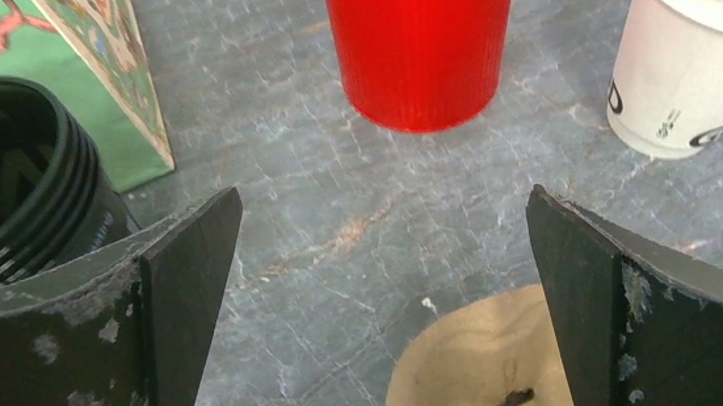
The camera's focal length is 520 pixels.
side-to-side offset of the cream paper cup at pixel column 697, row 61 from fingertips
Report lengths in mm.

Right 141 mm.

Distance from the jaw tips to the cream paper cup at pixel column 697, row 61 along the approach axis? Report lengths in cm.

9.0 cm.

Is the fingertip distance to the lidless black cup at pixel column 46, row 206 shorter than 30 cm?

Yes.

